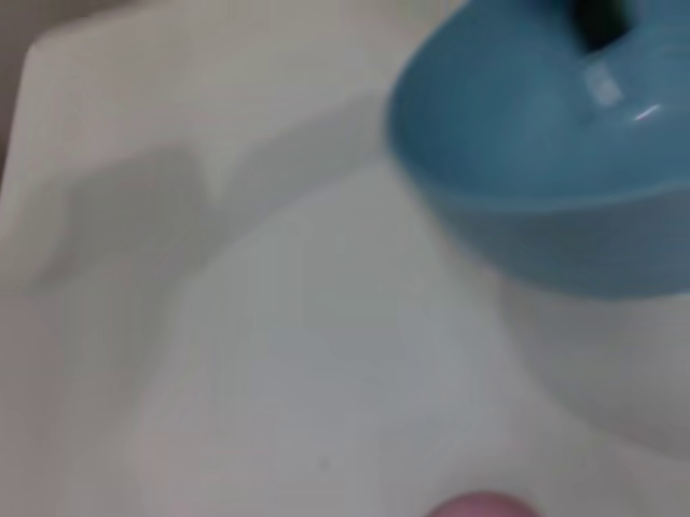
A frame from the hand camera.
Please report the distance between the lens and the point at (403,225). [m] ~0.323 m
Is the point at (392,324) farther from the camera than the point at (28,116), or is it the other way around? the point at (28,116)
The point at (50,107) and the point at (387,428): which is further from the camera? the point at (50,107)
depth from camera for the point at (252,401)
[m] ~0.271 m
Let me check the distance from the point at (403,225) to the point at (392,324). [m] ~0.060 m
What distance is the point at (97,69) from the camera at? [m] ~0.492 m
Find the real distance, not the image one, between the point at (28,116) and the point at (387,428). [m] ~0.360 m
